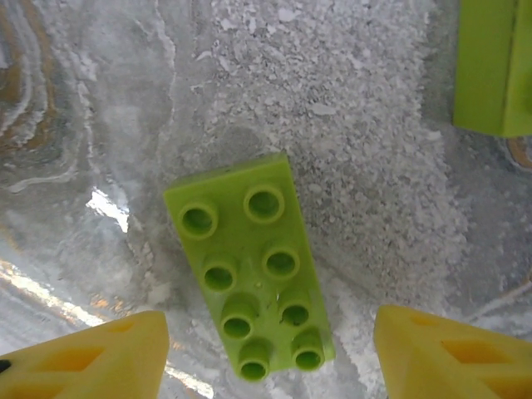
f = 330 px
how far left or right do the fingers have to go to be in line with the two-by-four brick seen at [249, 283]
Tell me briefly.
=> Roughly 0.2 inches left.
